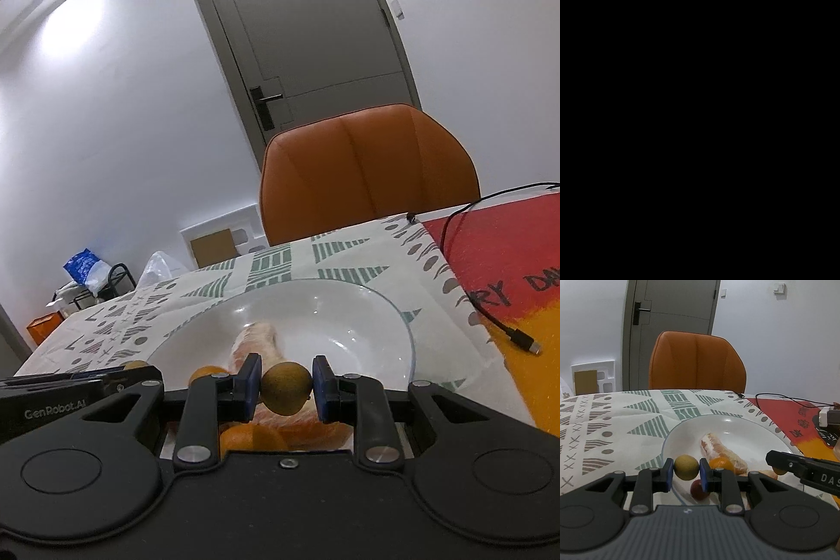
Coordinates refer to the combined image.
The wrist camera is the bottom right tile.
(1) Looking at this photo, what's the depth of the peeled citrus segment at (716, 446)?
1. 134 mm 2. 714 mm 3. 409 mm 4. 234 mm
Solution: 4.
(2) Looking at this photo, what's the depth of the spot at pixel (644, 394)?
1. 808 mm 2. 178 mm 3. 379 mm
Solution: 3.
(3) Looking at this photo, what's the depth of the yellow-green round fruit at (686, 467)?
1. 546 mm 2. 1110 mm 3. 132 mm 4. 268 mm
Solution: 3.
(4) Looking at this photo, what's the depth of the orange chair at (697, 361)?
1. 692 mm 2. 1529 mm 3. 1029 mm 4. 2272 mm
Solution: 1.
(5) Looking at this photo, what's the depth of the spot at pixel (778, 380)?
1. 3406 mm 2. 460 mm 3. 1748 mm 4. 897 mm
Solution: 4.
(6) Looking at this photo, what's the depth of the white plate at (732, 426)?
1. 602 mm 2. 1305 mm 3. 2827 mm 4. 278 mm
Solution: 4.
